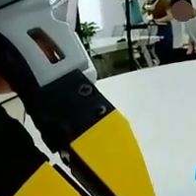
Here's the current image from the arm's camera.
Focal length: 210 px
Which has more distance from the camera: the spot at pixel (83, 7) or the spot at pixel (94, 27)?

spot at pixel (83, 7)

Which has more distance from the camera: the spot at pixel (109, 59) or the spot at pixel (147, 85)?

spot at pixel (109, 59)

Which has more distance from the camera: the spot at pixel (62, 163) or the spot at pixel (104, 146)?

spot at pixel (62, 163)

Distance, the spot at pixel (147, 85) to the spot at pixel (40, 120) (cm)? Just the number.

51.9

Give the depth of the spot at pixel (40, 120) relative to the camera. I need it in cm. Just the number.

7.4

Using depth, how far is the spot at pixel (94, 27) from the spot at pixel (83, 7) (cm)? Just the number.

113.3

